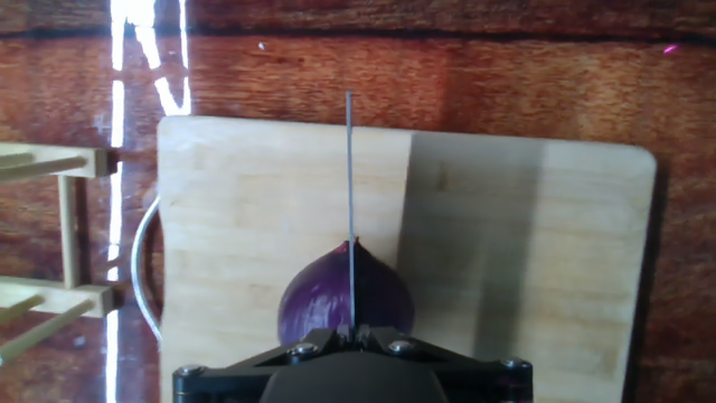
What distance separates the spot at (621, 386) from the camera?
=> ~344 mm
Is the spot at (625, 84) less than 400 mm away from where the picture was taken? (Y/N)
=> Y
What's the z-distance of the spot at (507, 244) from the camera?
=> ~339 mm
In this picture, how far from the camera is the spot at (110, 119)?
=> ~386 mm
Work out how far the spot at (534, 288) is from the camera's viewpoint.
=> ~341 mm
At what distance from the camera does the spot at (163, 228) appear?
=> ~375 mm
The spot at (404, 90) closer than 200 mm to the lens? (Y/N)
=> N
